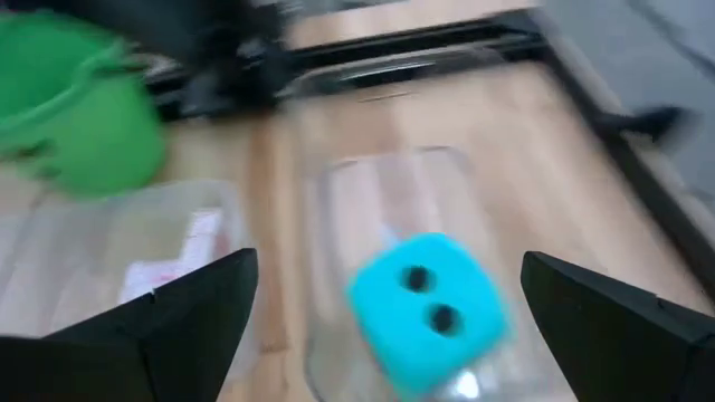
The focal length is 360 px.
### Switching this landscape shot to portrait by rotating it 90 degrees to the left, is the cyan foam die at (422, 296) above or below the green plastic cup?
above

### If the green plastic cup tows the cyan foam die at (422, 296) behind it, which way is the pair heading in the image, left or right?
left

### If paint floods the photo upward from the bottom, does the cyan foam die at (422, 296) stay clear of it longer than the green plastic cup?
no

